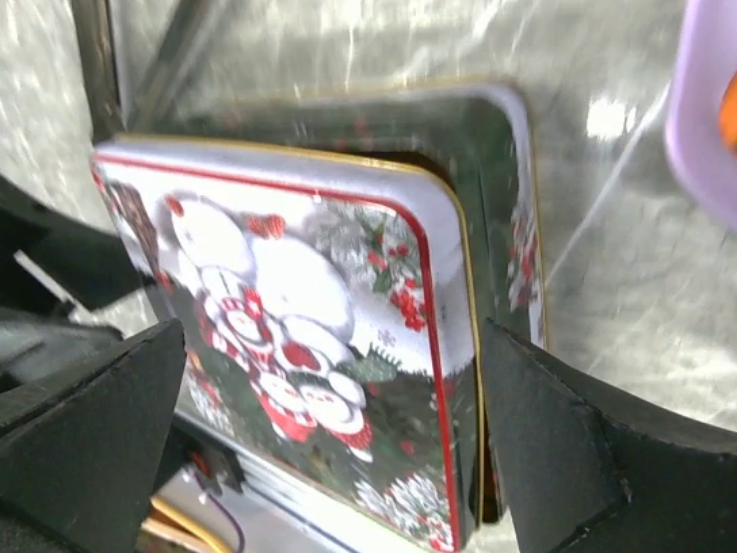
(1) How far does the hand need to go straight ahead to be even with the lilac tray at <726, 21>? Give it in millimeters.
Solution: About 47 mm.
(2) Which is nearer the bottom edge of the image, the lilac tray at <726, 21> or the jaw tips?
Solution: The jaw tips.
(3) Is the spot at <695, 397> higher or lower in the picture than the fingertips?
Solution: Lower.
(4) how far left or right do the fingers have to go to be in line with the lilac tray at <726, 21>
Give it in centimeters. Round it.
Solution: Right by 10 cm.
